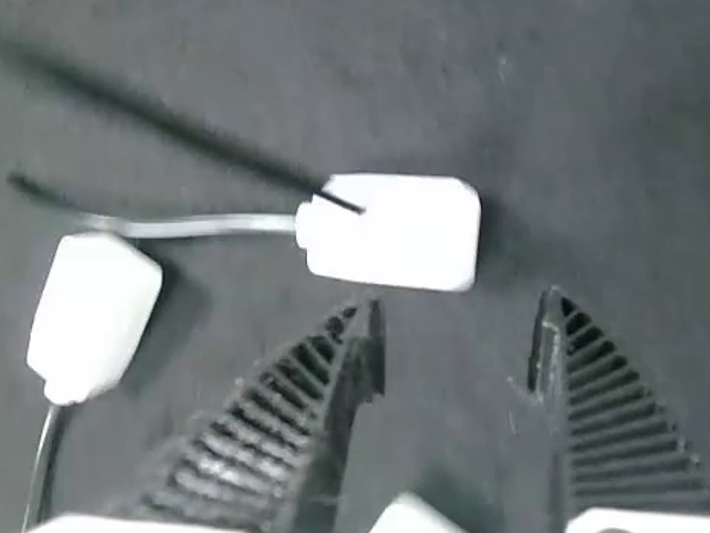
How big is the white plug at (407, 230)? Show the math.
True size ≈ 5.6 cm
Opposite edges: (295, 221), (477, 237)
Apparent size = sqrt((477 - 295)^2 + (237 - 221)^2) = 183 px
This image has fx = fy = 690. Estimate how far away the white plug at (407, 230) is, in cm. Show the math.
Depth = focal length * true size / apparent size = 690 * 5.6 / 183 = 21.1 cm
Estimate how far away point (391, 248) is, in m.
0.198
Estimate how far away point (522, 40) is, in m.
0.209
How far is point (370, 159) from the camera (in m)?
0.221
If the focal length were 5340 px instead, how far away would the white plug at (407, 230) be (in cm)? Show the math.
Depth = focal length * true size / apparent size = 5340 * 5.6 / 183 = 163.4 cm
